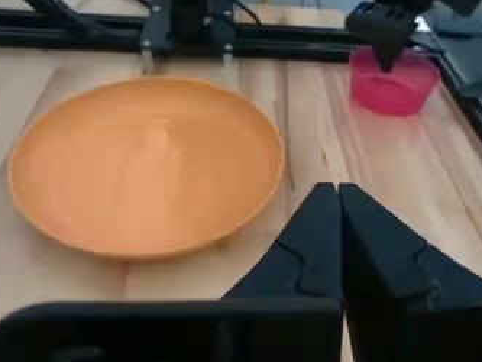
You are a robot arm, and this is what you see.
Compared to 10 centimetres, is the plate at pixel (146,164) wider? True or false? true
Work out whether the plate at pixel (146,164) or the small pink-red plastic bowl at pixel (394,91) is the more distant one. The small pink-red plastic bowl sits farther back.
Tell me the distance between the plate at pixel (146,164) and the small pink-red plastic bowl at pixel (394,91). About 303 millimetres.
